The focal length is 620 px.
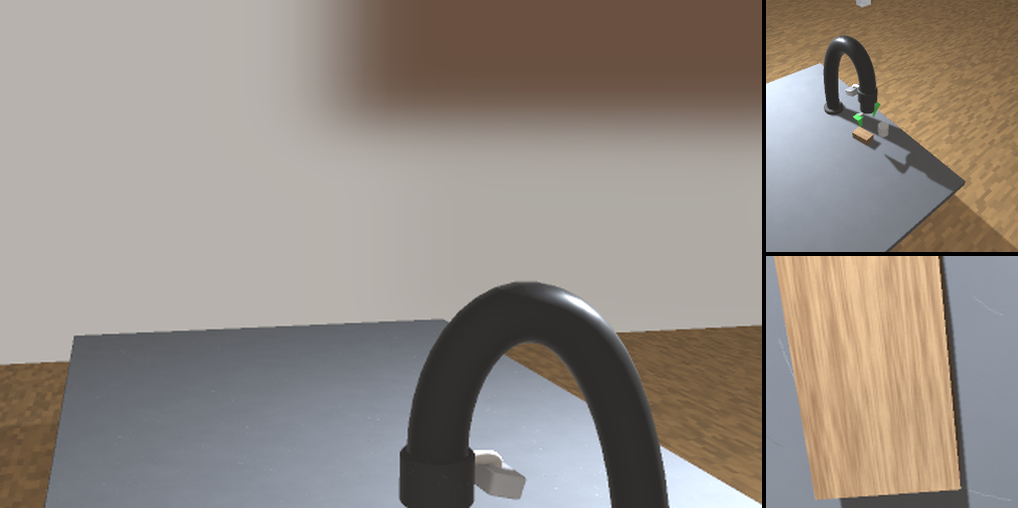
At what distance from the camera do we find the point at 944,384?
17.7cm

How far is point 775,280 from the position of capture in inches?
8.13

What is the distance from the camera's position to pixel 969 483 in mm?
222

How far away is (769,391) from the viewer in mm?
219

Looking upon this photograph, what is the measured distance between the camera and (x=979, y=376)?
0.688ft

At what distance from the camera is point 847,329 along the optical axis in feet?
0.57
